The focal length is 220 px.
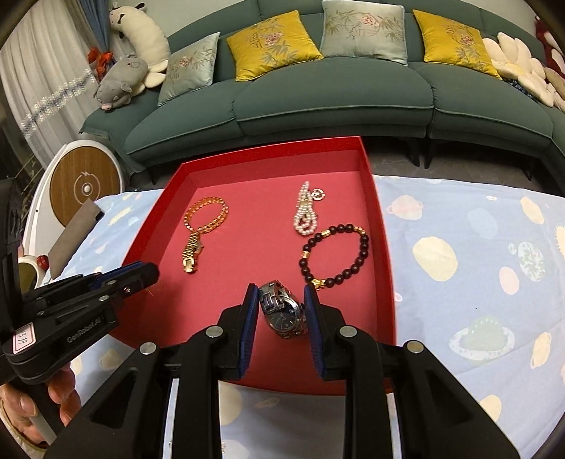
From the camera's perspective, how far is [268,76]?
777 mm

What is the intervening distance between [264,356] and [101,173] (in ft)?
4.05

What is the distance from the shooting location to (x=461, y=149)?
785mm

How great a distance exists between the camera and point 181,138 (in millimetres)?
820

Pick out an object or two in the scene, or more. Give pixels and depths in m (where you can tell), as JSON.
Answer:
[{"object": "silver watch", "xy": [283, 313], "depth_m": 0.120}, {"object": "pearl strand", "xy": [306, 215]}, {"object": "dark bead bracelet", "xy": [337, 253]}]

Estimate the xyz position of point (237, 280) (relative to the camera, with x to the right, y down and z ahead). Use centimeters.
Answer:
(-4.3, 4.8, 20.4)

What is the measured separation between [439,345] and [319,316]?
0.12 m

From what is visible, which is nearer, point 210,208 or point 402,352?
point 402,352

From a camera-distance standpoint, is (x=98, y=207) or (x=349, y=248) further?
(x=98, y=207)

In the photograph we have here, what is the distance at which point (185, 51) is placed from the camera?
0.91 metres

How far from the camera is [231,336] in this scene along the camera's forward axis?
0.08m

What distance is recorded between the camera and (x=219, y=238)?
244mm

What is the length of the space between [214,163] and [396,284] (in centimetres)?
25.5

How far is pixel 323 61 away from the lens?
0.76 metres

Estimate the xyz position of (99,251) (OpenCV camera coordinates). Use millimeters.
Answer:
(-317, 38, 290)

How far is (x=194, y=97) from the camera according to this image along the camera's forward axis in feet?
2.83

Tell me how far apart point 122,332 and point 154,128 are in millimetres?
993

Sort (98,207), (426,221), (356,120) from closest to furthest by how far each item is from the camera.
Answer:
(426,221)
(98,207)
(356,120)
